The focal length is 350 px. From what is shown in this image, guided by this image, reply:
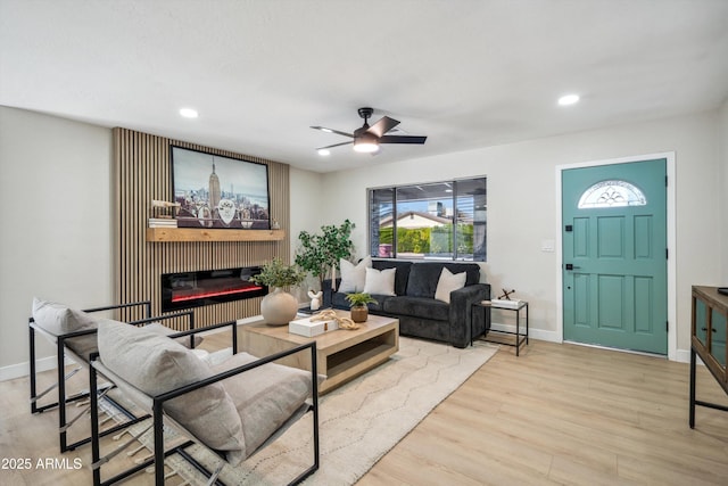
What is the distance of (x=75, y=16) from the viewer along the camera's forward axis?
1.96 m

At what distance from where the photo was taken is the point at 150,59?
2424 millimetres

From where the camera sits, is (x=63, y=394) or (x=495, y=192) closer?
(x=63, y=394)

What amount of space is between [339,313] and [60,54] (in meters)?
3.02

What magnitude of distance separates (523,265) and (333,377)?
2.91 meters

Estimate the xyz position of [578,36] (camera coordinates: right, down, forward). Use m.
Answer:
(1.33, -1.27, 2.18)

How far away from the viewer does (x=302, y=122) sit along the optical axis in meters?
3.76

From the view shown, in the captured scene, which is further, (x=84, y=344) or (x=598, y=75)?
(x=598, y=75)

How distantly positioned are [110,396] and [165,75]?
2.55 metres

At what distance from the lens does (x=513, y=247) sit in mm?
4578

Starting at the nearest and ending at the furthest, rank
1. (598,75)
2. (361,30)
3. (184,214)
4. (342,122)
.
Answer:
(361,30) → (598,75) → (342,122) → (184,214)

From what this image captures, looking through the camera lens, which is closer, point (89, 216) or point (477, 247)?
point (89, 216)

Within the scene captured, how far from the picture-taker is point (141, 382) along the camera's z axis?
137 centimetres

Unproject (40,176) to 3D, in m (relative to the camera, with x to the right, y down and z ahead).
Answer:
(-3.21, -0.65, 3.48)

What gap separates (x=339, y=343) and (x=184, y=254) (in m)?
2.80

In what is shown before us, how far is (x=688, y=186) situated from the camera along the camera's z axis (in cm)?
352

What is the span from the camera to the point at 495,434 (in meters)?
2.31

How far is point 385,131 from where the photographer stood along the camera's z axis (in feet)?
10.4

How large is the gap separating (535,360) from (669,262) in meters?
1.70

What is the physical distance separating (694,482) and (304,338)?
253 cm

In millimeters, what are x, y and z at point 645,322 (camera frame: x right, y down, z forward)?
(3021, 854, 3773)

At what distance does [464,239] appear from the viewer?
5098 mm

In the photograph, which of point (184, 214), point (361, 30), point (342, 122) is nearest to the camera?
point (361, 30)
